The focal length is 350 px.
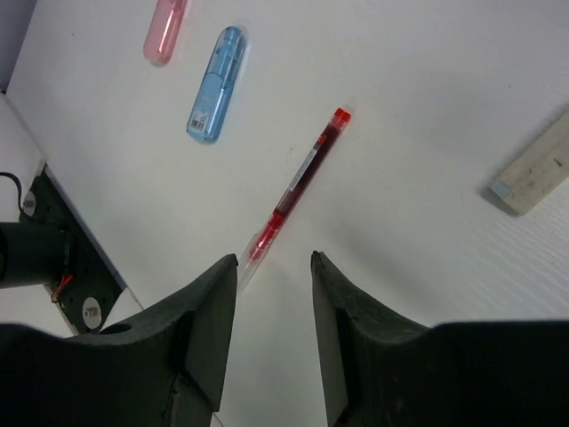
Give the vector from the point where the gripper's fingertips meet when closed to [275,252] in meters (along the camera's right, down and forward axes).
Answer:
(-0.002, 0.005, 0.086)

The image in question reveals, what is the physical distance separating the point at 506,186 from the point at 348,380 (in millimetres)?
137

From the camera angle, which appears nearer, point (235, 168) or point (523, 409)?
point (523, 409)

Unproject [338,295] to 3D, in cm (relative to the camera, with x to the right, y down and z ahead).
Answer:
(1.4, 2.2, 9.6)

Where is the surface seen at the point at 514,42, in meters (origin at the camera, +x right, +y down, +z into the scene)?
(0.110, -0.084, 0.167)

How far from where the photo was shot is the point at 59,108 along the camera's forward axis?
0.39m

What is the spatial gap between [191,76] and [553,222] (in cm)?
26.1

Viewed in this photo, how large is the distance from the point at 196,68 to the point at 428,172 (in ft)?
0.65

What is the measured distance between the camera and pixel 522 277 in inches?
6.39

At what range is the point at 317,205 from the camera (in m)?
0.22

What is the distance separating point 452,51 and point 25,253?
365 mm

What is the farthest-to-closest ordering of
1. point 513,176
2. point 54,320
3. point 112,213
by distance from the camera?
point 54,320 → point 112,213 → point 513,176

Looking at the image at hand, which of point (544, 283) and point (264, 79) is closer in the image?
point (544, 283)

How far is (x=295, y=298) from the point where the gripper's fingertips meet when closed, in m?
0.08

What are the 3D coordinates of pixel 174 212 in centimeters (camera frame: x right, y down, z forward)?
(-9.1, -0.3, 28.7)

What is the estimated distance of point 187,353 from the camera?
7.4 cm

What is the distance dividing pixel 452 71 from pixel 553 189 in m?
0.08

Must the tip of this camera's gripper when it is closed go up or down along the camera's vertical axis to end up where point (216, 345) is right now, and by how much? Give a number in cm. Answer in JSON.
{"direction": "down", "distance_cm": 1.9}

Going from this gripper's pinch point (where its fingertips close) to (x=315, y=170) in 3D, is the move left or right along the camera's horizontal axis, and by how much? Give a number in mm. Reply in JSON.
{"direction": "right", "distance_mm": 23}

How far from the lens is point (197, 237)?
273 millimetres

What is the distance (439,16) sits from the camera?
7.29 inches

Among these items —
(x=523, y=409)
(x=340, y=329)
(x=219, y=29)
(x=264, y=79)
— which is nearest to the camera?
(x=523, y=409)

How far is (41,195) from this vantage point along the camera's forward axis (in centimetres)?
38.7

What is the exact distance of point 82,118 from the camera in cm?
36.6

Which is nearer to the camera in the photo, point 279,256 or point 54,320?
point 279,256

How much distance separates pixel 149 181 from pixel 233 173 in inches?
3.72

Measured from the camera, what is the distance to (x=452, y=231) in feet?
0.59
